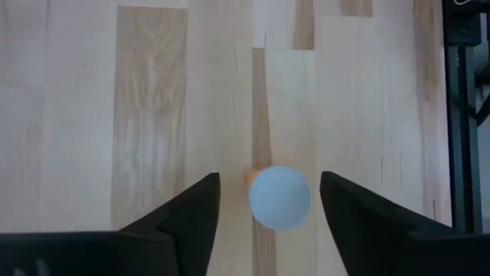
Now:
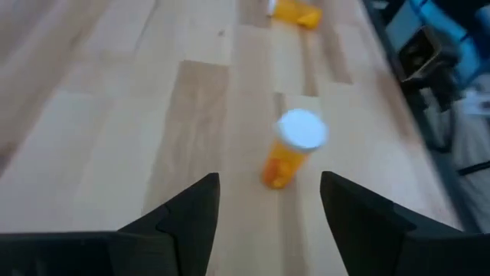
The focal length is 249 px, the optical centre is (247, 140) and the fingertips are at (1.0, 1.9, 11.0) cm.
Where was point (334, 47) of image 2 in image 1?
out of view
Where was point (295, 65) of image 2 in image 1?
out of view
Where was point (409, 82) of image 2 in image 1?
[466, 5]
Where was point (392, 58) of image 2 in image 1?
out of view
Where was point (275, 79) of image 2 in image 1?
[254, 24]
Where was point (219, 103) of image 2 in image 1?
[178, 74]
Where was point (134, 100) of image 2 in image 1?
[72, 86]
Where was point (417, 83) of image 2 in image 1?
[477, 5]
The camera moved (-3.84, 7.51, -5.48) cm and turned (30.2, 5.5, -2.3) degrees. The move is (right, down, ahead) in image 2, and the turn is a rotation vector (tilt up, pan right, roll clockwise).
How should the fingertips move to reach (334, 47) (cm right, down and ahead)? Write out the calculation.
In image 1: out of view, so can't triangulate
Depth by eye: about 29.3 cm
Right of the camera = (x - centre x) * depth / focal length = (334 - 247) * 29.3 / 249 = 10.2 cm
Down from the camera = (y - centre y) * depth / focal length = (47 - 140) * 29.3 / 249 = -10.9 cm
Offset = (right, down, depth) - fingertips = (10.2, -10.9, 29.3) - (1.0, 1.9, 11.0) = (9.2, -12.8, 18.3) cm
Is that point where the fingertips would close? no
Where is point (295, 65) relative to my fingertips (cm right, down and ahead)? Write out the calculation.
In image 1: out of view, so can't triangulate
Depth by eye: about 26.1 cm
Right of the camera = (x - centre x) * depth / focal length = (295 - 247) * 26.1 / 249 = 5.0 cm
Down from the camera = (y - centre y) * depth / focal length = (65 - 140) * 26.1 / 249 = -7.9 cm
Offset = (right, down, depth) - fingertips = (5.0, -7.9, 26.1) - (1.0, 1.9, 11.0) = (4.0, -9.8, 15.1) cm
Is that point where the fingertips would close? no
